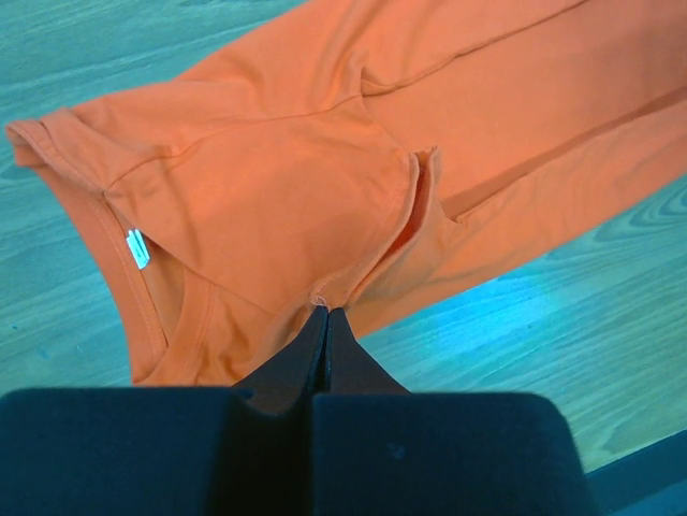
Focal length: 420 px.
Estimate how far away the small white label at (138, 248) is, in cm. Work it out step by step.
Physical span ≈ 2.6 cm
Endpoints: (130, 230), (145, 264)
Span in the image = √((145 − 130)² + (264 − 230)²) = 37 px
Depth = focal length × physical span / span in the image = 420 × 2.6 / 37 = 29.5 cm
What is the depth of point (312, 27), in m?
0.32
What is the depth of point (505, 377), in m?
0.35
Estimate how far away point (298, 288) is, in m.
0.32
